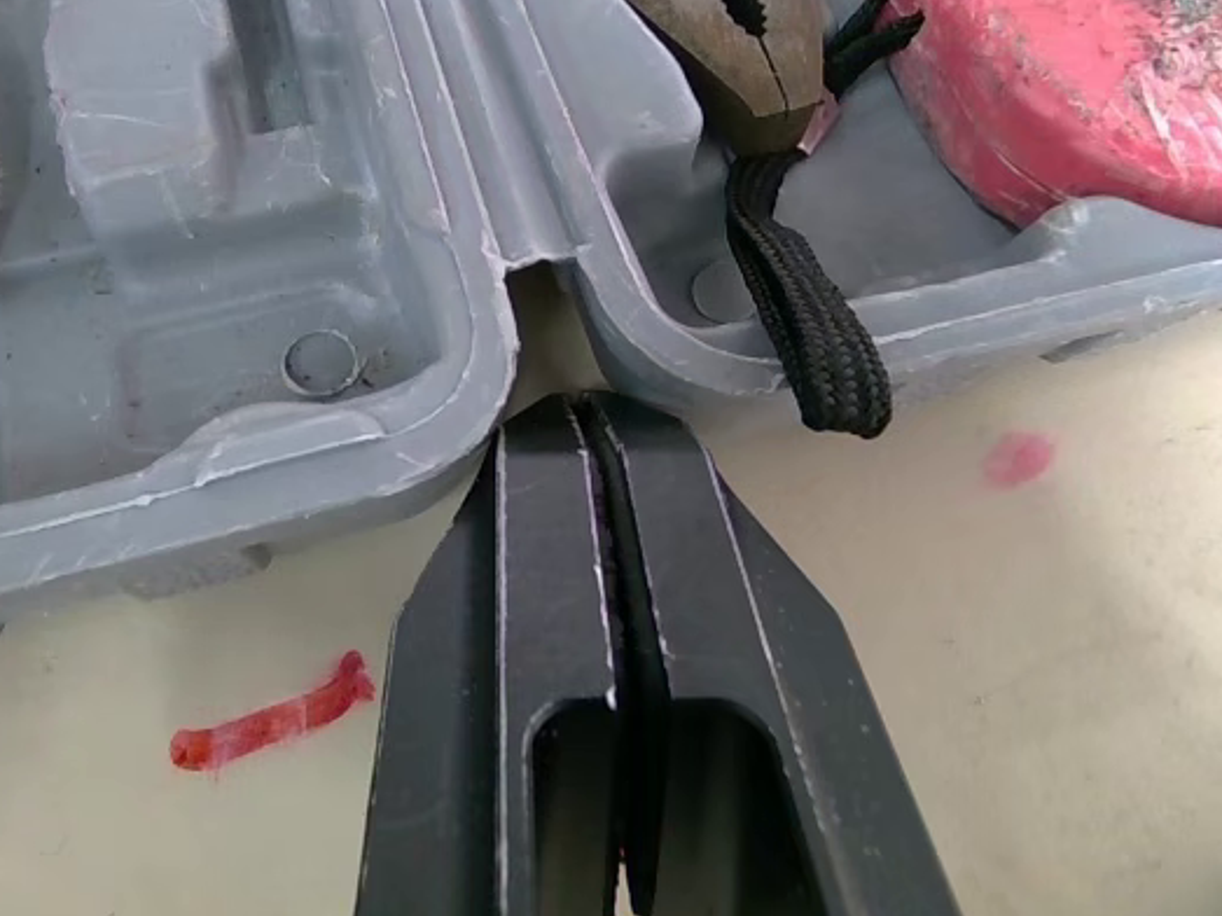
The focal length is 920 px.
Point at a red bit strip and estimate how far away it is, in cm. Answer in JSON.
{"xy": [204, 748], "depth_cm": 9.6}
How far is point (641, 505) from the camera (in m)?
0.073
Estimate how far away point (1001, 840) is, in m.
0.099
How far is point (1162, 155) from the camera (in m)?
0.100
